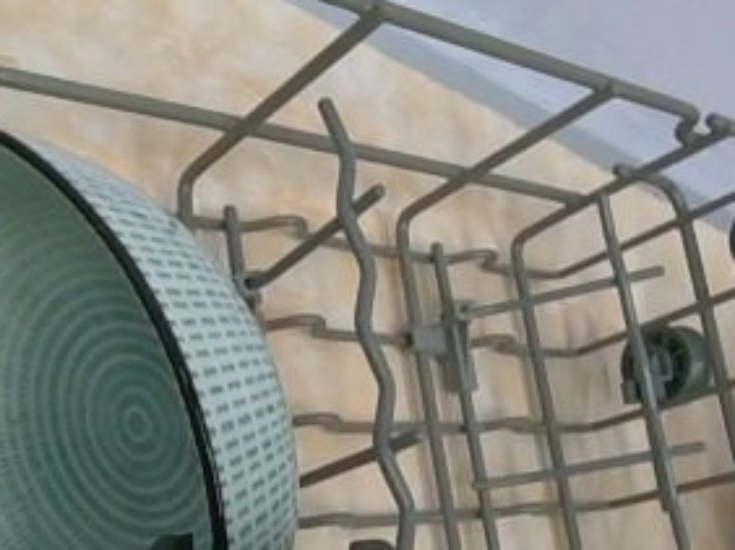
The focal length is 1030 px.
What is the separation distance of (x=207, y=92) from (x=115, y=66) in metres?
0.031

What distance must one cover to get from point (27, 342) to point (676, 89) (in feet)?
1.169

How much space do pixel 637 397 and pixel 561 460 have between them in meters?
0.034

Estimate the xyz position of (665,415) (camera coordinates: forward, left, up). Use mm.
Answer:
(416, -120, -57)

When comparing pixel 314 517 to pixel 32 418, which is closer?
pixel 32 418

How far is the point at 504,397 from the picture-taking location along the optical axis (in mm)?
357

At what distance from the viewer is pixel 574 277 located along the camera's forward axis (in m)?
0.410

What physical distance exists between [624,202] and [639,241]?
0.269 ft

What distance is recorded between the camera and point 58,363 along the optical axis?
0.628 ft

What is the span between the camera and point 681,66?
0.459 m

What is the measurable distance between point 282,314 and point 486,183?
10.7 cm

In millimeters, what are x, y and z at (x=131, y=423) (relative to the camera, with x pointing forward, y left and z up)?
(189, 45, -28)

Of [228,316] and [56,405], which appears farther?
[56,405]

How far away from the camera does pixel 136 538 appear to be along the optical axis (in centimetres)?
18.4

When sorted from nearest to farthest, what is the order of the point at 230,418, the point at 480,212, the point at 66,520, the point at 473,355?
the point at 230,418, the point at 66,520, the point at 473,355, the point at 480,212

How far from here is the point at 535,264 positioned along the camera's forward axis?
396 mm

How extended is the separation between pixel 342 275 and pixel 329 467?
67 millimetres

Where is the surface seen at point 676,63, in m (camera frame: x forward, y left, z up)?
(0.457, -0.130, 0.088)

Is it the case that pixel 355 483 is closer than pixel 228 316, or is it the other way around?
pixel 228 316

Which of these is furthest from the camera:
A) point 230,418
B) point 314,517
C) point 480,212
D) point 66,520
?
point 480,212

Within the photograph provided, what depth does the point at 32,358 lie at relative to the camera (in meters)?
0.192

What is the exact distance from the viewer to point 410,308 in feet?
1.114

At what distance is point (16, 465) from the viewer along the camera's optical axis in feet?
0.634
